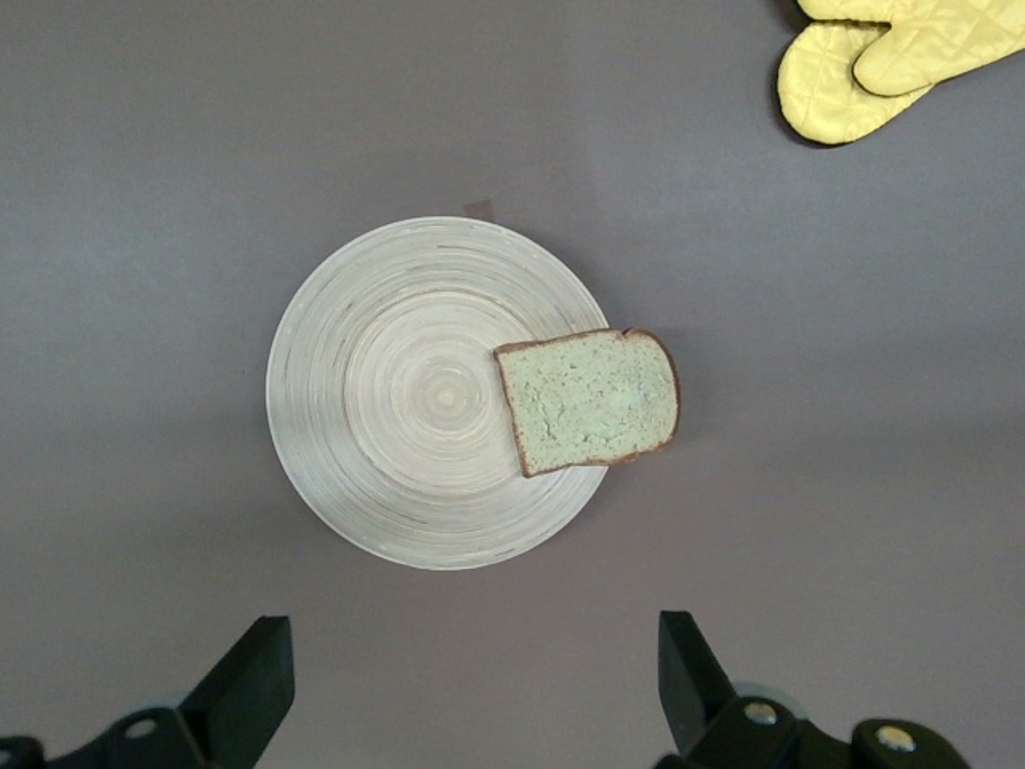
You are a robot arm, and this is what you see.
**Question:** To get the bread near (593, 396) over to the yellow oven mitt near (937, 39), would it have to go right or left in the image? Format: JSON
**Answer:** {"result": "right"}

**Question:** can you tell me if the bread near (593, 396) is down or up from the yellow oven mitt near (937, 39) in the picture? Format: JSON
**Answer:** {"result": "down"}

**Question:** To end up at the plate near (389, 420), should the yellow oven mitt near (937, 39) be nudged left or right? Format: JSON
**Answer:** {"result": "left"}

**Question:** To get to the yellow oven mitt near (937, 39), does the plate near (389, 420) need to travel up or down in the frame? Format: JSON
**Answer:** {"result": "up"}

**Question:** Hey, quick question: would the bread near (593, 396) be too wide for the gripper if the fingers open to 30 cm? Format: JSON
**Answer:** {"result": false}

